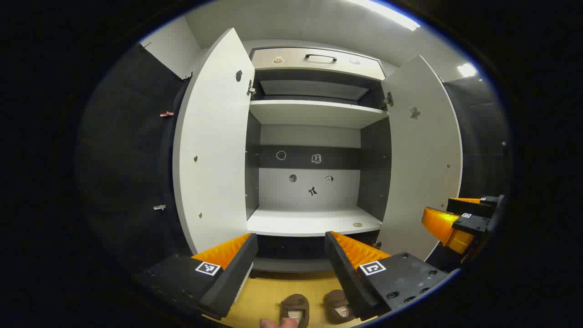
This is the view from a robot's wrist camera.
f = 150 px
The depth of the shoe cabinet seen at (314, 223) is 19.0in.
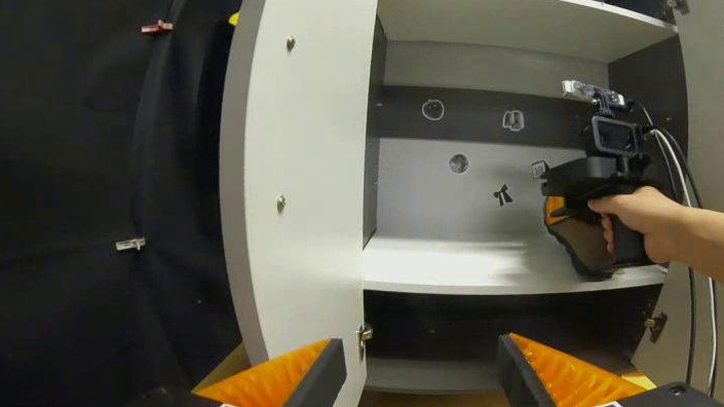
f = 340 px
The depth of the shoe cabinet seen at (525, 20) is 16.2in.
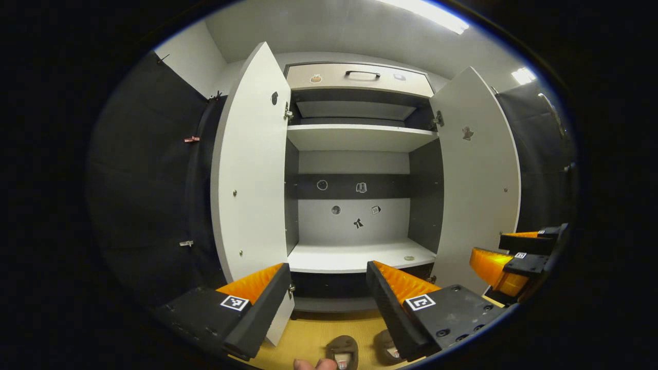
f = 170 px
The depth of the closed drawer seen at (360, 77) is 17.0in.
